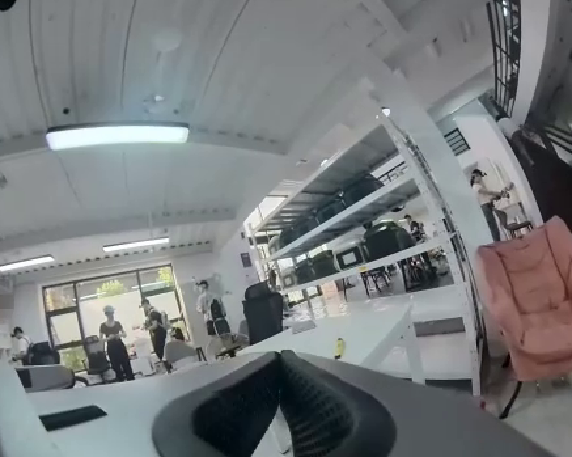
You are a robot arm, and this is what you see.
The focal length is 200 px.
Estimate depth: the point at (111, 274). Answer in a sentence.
The distance from the camera to the point at (111, 274) is 4.13 metres.

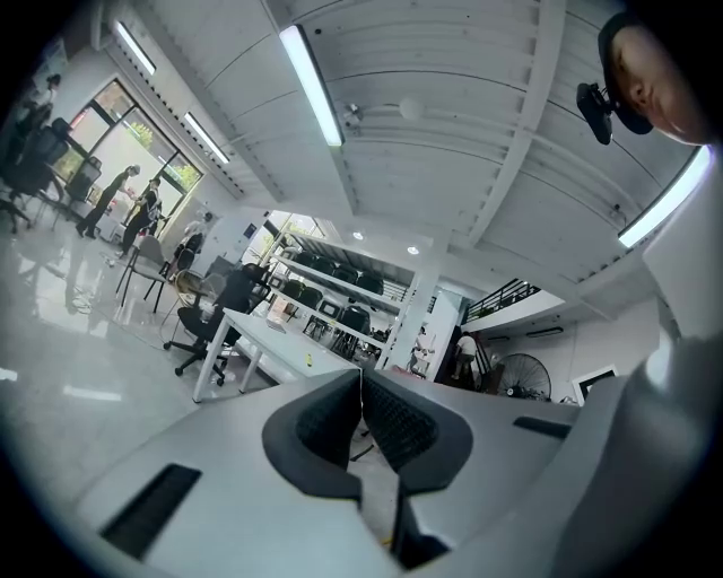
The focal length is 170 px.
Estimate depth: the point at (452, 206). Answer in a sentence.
The distance from the camera to the point at (452, 206) is 2.14 metres.

